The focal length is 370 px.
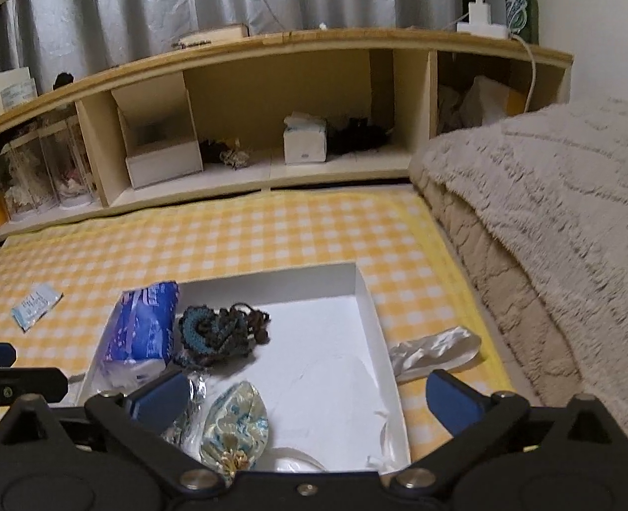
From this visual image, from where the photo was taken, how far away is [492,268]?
437 mm

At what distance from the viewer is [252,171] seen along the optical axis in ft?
2.603

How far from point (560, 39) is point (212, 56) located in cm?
77.7

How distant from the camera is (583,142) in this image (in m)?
0.354

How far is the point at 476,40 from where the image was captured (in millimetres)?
590

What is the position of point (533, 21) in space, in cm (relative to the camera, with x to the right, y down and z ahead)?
(54.7, -59.8, 66.5)

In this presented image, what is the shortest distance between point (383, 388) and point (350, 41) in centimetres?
57.8

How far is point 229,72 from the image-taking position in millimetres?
819

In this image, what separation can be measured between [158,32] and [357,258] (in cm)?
80.5

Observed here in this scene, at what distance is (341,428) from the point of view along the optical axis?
1.076 feet

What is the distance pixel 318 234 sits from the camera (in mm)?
604

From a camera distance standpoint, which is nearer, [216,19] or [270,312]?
[270,312]

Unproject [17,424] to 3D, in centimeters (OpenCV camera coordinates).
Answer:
(-7.1, 3.9, 6.0)

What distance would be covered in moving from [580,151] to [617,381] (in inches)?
10.66

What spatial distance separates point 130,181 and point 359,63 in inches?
25.13

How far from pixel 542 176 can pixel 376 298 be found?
0.264m

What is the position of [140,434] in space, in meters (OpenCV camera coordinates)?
(-0.036, 0.036, 0.064)

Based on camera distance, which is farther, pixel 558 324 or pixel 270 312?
pixel 270 312

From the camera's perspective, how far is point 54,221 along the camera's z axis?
724 mm

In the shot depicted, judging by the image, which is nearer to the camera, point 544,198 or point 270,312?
point 544,198

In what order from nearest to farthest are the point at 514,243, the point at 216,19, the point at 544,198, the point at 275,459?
the point at 275,459
the point at 544,198
the point at 514,243
the point at 216,19

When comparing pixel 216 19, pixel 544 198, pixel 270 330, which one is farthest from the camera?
pixel 216 19

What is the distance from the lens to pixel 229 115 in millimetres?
878
